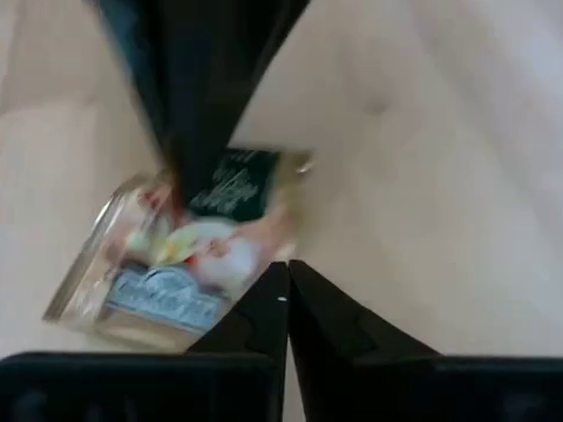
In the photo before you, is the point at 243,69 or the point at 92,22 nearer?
the point at 243,69

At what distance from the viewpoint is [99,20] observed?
189mm

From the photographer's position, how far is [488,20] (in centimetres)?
16.3

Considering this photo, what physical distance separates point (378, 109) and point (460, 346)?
86 mm

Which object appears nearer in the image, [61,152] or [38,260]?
[38,260]

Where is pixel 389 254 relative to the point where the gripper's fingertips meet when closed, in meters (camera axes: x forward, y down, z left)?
(0.011, -0.007, -0.032)

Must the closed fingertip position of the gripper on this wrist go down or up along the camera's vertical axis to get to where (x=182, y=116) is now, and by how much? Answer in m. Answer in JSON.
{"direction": "up", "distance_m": 0.046}

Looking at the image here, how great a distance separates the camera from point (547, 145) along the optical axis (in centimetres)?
13.4

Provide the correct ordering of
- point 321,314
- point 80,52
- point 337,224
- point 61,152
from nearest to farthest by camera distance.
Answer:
point 321,314 < point 337,224 < point 61,152 < point 80,52

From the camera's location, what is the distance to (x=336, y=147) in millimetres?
141

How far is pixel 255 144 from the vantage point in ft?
0.47

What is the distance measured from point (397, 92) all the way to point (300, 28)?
0.06 metres

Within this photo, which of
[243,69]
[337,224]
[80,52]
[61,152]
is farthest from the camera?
[80,52]

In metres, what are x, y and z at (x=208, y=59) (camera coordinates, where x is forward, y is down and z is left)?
(0.092, -0.037, 0.018)

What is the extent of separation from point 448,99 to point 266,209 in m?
0.08

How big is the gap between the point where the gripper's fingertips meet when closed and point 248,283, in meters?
0.02

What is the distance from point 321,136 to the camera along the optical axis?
5.65 inches

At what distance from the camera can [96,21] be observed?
18.9cm

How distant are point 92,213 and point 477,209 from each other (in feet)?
0.44

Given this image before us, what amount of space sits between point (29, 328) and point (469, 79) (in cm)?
18.1

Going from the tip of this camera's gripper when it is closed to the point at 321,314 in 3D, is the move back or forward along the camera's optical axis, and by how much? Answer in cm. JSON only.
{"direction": "back", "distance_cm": 3.6}

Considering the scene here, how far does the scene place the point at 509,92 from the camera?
0.14 meters

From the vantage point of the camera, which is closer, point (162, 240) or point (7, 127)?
point (162, 240)

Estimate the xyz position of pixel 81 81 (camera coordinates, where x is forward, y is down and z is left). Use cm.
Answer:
(17.0, -6.0, 9.3)

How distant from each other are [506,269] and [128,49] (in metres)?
0.12

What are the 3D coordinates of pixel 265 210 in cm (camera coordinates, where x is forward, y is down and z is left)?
(12.9, 0.0, 0.6)

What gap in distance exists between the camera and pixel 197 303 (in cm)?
11.5
